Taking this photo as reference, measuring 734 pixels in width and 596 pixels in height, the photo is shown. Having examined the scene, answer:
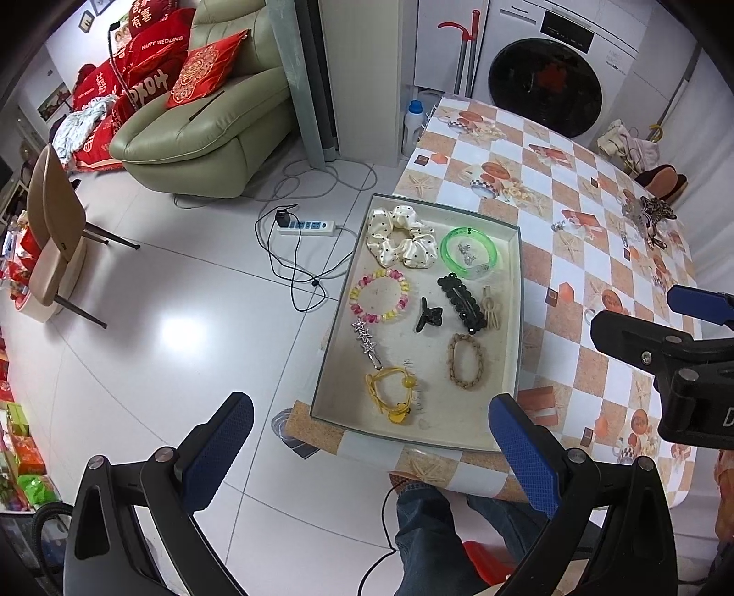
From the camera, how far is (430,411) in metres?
0.294

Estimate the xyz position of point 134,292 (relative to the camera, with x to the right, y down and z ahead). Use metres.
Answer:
(-1.125, -0.102, 1.000)

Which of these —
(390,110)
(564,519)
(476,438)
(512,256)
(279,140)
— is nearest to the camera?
(564,519)

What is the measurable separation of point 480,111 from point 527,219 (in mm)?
318

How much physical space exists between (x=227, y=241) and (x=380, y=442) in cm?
107.8

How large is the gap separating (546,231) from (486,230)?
0.120m

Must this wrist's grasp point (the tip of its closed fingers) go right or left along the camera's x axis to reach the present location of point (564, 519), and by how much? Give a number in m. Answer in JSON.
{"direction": "right", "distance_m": 0.046}

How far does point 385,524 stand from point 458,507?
0.238 meters

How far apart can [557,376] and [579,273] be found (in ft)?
0.567

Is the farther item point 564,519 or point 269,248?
point 269,248

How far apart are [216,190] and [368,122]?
663 millimetres

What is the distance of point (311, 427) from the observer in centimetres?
29.5

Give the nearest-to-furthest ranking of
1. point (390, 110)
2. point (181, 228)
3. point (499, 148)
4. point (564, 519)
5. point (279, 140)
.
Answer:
point (564, 519), point (499, 148), point (390, 110), point (279, 140), point (181, 228)

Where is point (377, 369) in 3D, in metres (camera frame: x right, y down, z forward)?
(0.008, 0.062, 0.310)

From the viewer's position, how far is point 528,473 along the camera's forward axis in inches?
2.75

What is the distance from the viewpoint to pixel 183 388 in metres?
0.860

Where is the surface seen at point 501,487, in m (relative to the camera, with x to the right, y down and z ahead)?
(0.154, 0.205, 0.261)

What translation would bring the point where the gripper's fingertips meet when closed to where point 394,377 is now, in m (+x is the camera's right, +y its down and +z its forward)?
(0.027, 0.036, 0.176)

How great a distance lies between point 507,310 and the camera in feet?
1.097

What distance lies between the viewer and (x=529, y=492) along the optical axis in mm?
67

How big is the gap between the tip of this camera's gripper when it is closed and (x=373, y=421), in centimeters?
18.0

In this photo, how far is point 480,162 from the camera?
42.9cm

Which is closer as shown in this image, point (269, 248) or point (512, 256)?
point (512, 256)

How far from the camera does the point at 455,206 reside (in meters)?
0.394

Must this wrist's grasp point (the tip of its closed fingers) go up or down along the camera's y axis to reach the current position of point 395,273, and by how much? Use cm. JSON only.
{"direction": "up", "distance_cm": 8.4}

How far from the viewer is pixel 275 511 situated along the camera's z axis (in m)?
0.718

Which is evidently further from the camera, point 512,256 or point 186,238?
point 186,238
